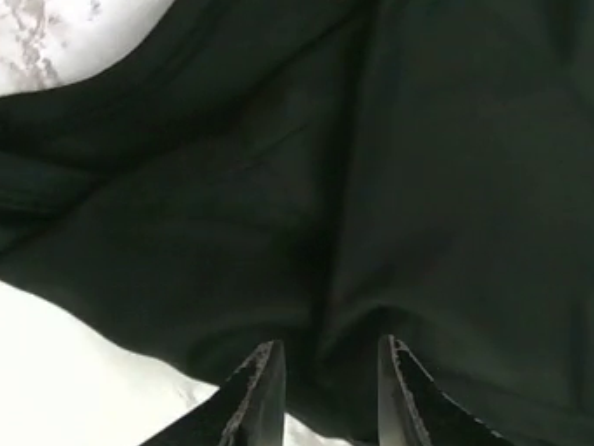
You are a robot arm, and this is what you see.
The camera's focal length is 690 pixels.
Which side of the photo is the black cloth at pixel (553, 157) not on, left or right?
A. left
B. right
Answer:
A.
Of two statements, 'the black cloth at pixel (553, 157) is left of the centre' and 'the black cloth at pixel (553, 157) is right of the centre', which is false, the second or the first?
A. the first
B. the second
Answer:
A.
